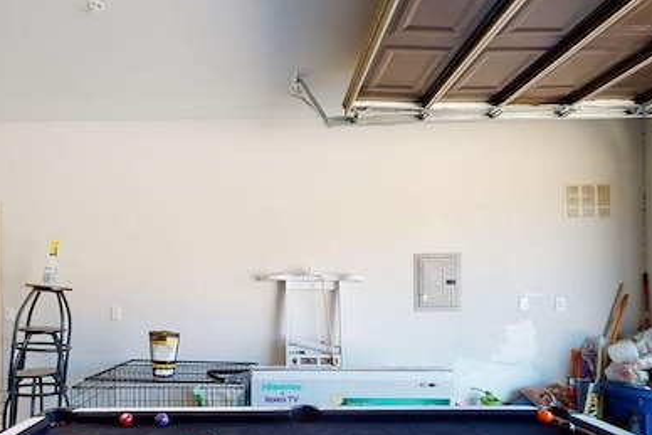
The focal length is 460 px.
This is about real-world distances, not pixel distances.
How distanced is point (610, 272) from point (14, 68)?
4418 mm

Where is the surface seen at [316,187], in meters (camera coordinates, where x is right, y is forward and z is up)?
(-0.10, 3.73, 0.23)

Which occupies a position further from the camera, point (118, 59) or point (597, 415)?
point (597, 415)

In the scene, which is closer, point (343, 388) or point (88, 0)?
point (88, 0)

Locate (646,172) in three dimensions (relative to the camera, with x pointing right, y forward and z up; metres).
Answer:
(2.37, 3.93, 0.32)

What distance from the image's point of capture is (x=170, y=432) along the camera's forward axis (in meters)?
1.65

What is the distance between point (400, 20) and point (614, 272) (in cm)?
287

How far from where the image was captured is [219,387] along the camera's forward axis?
9.69 feet

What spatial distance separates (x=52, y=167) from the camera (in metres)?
3.53

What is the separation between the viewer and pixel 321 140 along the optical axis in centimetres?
377

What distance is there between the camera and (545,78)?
2.68m

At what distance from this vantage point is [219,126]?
3.70m

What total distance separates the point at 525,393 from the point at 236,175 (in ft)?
8.93

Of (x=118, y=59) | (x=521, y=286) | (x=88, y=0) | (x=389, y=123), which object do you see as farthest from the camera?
(x=521, y=286)

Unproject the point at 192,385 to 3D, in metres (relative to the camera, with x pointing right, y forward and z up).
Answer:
(-0.94, 3.06, -1.18)

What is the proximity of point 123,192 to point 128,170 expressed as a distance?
18 centimetres

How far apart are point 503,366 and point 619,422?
0.74 m

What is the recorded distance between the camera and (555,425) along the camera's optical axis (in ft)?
6.27

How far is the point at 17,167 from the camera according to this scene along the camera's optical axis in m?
3.50

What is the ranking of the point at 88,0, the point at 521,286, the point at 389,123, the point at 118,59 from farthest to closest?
1. the point at 521,286
2. the point at 389,123
3. the point at 118,59
4. the point at 88,0

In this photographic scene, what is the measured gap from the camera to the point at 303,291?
11.9 feet

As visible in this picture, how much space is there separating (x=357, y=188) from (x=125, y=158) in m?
1.88

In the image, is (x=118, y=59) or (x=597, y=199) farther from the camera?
(x=597, y=199)
